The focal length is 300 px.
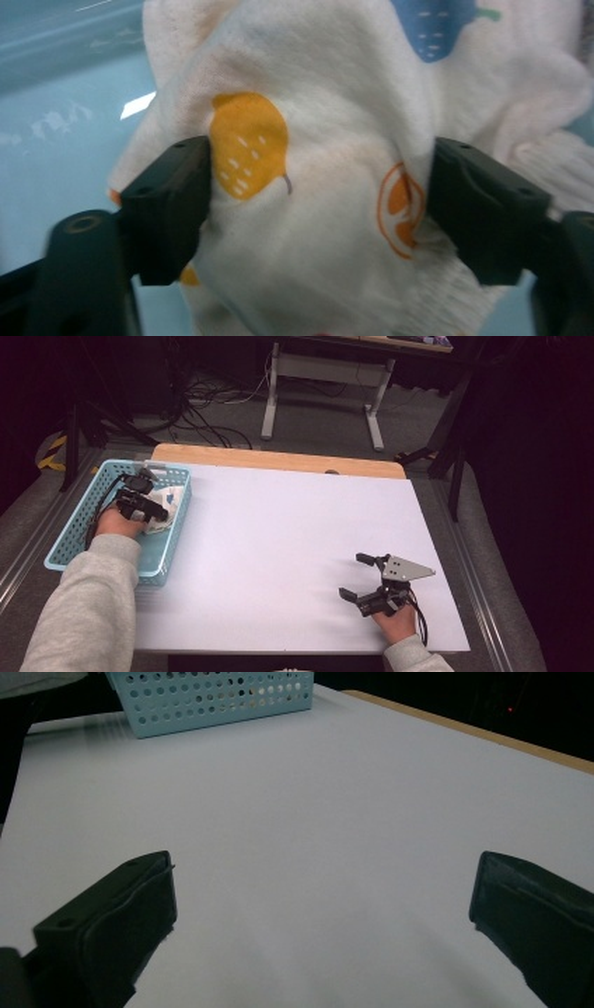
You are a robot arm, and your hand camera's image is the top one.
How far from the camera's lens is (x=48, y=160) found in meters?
0.117

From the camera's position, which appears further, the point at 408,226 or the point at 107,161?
the point at 107,161

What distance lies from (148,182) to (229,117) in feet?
0.111

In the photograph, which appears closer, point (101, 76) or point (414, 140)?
point (414, 140)

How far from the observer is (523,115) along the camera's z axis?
0.098 metres

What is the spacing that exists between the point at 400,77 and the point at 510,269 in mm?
58

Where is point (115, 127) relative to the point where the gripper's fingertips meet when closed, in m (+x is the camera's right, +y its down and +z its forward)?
(-0.081, -0.022, 0.006)

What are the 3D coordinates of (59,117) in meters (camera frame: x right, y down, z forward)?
(-0.092, -0.020, 0.117)

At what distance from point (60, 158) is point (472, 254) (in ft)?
0.477

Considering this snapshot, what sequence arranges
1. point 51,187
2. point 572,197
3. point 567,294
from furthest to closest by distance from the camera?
1. point 51,187
2. point 572,197
3. point 567,294

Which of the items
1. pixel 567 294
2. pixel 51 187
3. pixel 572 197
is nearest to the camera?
pixel 567 294

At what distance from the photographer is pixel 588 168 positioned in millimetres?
91

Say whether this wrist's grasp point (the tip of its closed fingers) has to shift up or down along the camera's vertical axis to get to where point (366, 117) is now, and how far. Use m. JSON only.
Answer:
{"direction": "up", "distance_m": 0.022}

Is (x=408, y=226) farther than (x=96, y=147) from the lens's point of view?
No

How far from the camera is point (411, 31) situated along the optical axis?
0.309ft

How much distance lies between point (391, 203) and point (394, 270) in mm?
22

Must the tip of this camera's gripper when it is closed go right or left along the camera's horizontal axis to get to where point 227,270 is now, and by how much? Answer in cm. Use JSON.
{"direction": "left", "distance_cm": 3.2}

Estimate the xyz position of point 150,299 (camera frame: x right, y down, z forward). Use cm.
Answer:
(-4.9, 4.5, 10.2)

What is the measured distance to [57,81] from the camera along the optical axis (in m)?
0.116

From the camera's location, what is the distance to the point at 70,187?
0.385 feet

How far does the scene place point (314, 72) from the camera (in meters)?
0.094

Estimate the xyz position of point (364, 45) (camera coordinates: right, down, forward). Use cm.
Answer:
(2.0, -3.6, 8.9)

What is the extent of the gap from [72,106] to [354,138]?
109 mm

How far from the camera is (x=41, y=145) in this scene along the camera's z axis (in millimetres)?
116

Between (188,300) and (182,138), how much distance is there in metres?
0.053

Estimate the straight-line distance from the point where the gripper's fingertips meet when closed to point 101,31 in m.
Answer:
0.103

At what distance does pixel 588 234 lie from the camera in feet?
0.204
